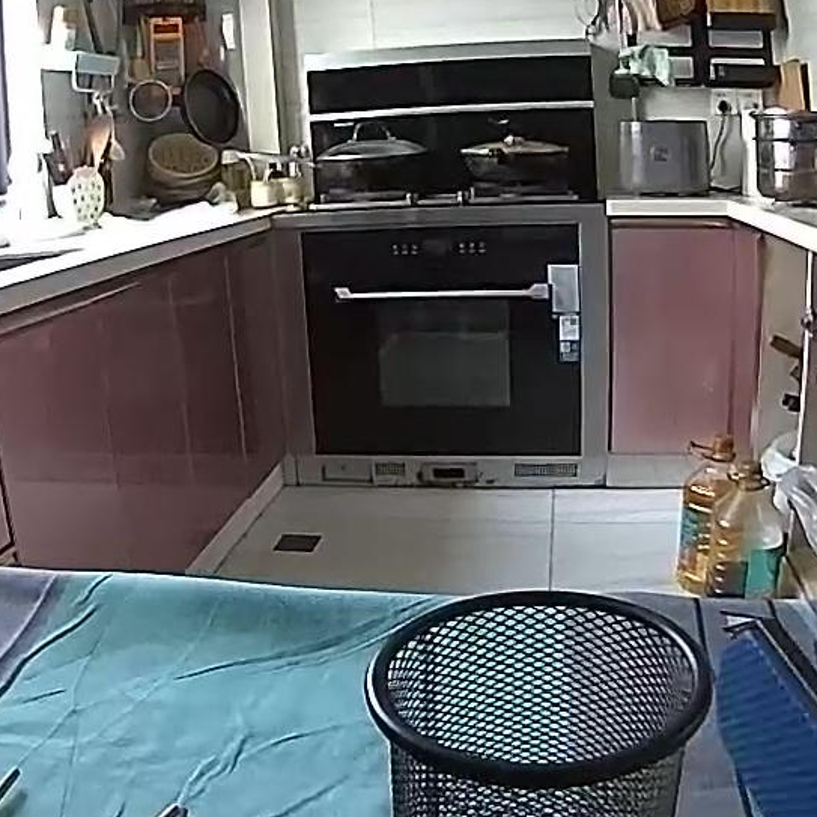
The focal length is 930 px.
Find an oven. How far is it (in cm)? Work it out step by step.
Pixel: (450, 322)
Edges: (306, 348), (606, 343)
Size in the image = sqrt((606 - 306)^2 + (348 - 343)^2) = 300 px
True size ≈ 82.2 cm
Depth = focal length * true size / size in the image = 930 * 82.2 / 300 = 254.8 cm
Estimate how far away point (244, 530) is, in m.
2.381
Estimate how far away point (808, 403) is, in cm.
163.4
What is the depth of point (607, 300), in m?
2.362
